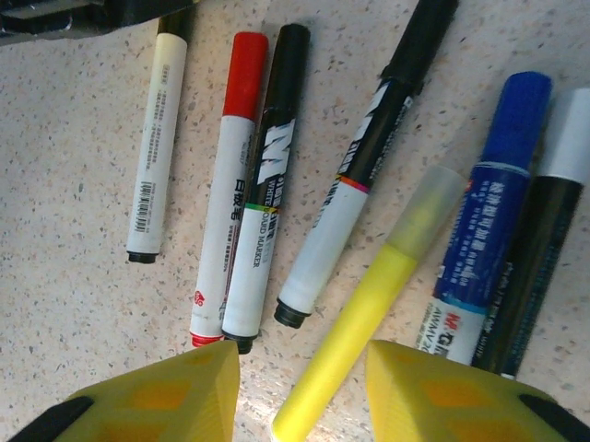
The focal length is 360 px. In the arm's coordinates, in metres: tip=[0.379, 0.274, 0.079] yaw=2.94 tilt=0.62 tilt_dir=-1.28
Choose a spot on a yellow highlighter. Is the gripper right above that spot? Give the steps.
Yellow highlighter: pixel (355, 313)
Going straight down, the gripper lands at: (345, 321)
Gap right in the picture ≈ 0.003 m
Gap up in the picture ≈ 0.004 m
Picture right, in the arm's axes = (cos(yaw), sin(yaw)) = (cos(2.94), sin(2.94)) = (-0.980, 0.200)
Picture up, in the arm's axes = (-sin(yaw), cos(yaw)) = (-0.200, -0.980)
Move = gap right · picture right + gap up · picture up = 0.003 · (-0.980, 0.200) + 0.004 · (-0.200, -0.980) = (-0.004, -0.003) m
New position = tip + move = (0.379, 0.274) + (-0.004, -0.003) = (0.375, 0.271) m
Length of the move = √((-0.004)² + (-0.003)²) = 0.005 m
Lined up (within 0.02 m)? 0.005 < 0.02, so yes
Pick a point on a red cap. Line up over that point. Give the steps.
Red cap: pixel (247, 74)
Going straight down, the gripper lands at: (345, 321)
Gap right in the picture ≈ -0.043 m
Gap up in the picture ≈ 0.109 m
Picture right, in the arm's axes = (cos(yaw), sin(yaw)) = (cos(2.94), sin(2.94)) = (-0.980, 0.200)
Picture up, in the arm's axes = (-sin(yaw), cos(yaw)) = (-0.200, -0.980)
Move = gap right · picture right + gap up · picture up = -0.043 · (-0.980, 0.200) + 0.109 · (-0.200, -0.980) = (0.020, -0.115) m
New position = tip + move = (0.379, 0.274) + (0.020, -0.115) = (0.399, 0.159) m
Length of the move = √(0.020² + (-0.115)²) = 0.117 m
Already lined up (within 0.02 m)? 0.117 ≥ 0.02, so no
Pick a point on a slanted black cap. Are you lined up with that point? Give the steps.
Slanted black cap: pixel (419, 41)
Going straight down, the gripper lands at: (345, 321)
Gap right in the picture ≈ 0.032 m
Gap up in the picture ≈ 0.108 m
Picture right, in the arm's axes = (cos(yaw), sin(yaw)) = (cos(2.94), sin(2.94)) = (-0.980, 0.200)
Picture up, in the arm's axes = (-sin(yaw), cos(yaw)) = (-0.200, -0.980)
Move = gap right · picture right + gap up · picture up = 0.032 · (-0.980, 0.200) + 0.108 · (-0.200, -0.980) = (-0.053, -0.099) m
New position = tip + move = (0.379, 0.274) + (-0.053, -0.099) = (0.326, 0.175) m
Length of the move = √((-0.053)² + (-0.099)²) = 0.112 m
Lined up (within 0.02 m)? 0.112 ≥ 0.02, so no
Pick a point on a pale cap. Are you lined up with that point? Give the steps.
Pale cap: pixel (572, 138)
Going straight down, the gripper lands at: (345, 321)
Gap right in the picture ≈ 0.079 m
Gap up in the picture ≈ 0.065 m
Picture right, in the arm's axes = (cos(yaw), sin(yaw)) = (cos(2.94), sin(2.94)) = (-0.980, 0.200)
Picture up, in the arm's axes = (-sin(yaw), cos(yaw)) = (-0.200, -0.980)
Move = gap right · picture right + gap up · picture up = 0.079 · (-0.980, 0.200) + 0.065 · (-0.200, -0.980) = (-0.090, -0.048) m
New position = tip + move = (0.379, 0.274) + (-0.090, -0.048) = (0.289, 0.226) m
Length of the move = √((-0.090)² + (-0.048)²) = 0.102 m
Lined up (within 0.02 m)? 0.102 ≥ 0.02, so no
